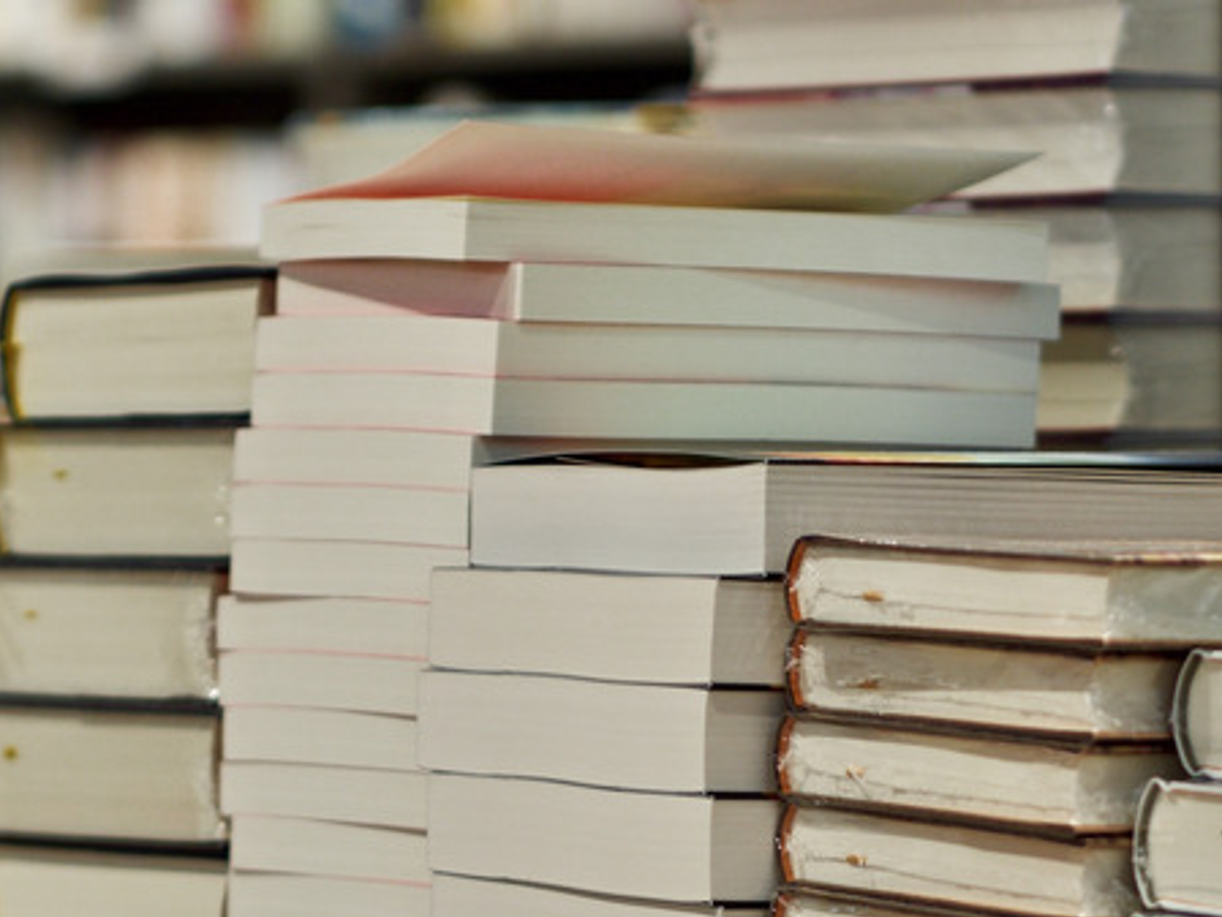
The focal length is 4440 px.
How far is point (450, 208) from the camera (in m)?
1.162
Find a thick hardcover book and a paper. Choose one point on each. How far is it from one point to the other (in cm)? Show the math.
Thick hardcover book: pixel (904, 502), depth ~ 109.8 cm
Paper: pixel (670, 170), depth ~ 118.1 cm
Offset in the image plane ~ 10.5 cm
Depth offset = 118.1 - 109.8 = 8.3 cm
Distance = sqrt(offset in the image plane**2 + depth offset**2) = sqrt(10.5**2 + 8.3**2) = 13.4 cm
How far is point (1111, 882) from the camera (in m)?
1.030
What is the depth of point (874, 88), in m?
1.339
